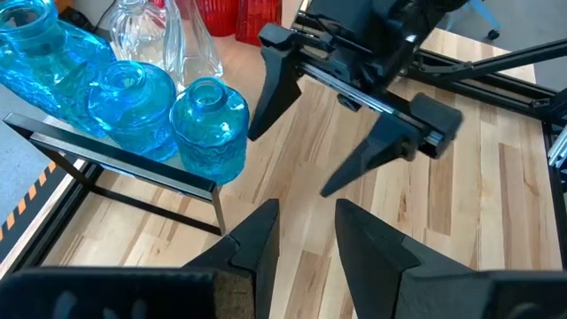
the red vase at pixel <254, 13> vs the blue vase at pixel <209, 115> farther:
red vase
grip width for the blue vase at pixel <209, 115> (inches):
2.2
